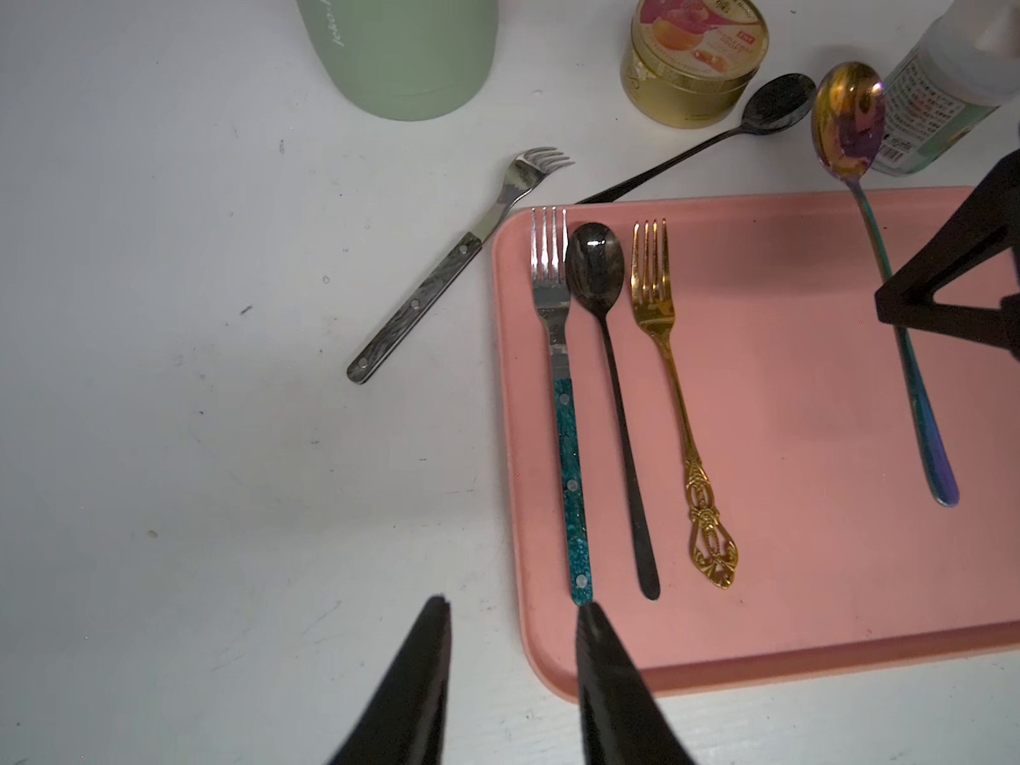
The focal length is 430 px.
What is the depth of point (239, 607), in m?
0.22
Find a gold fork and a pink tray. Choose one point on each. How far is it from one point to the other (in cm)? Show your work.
Gold fork: pixel (714, 559), depth: about 23.5 cm
Pink tray: pixel (876, 577), depth: about 23.9 cm
Difference across the image: about 9.3 cm
Depth difference = 23.9 - 23.5 = 0.4 cm
Total distance = sqrt(difference across the image^2 + depth difference^2) = sqrt(9.3^2 + 0.4^2) = 9.3 cm
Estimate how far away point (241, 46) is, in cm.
33.6
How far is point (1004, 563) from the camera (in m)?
0.24
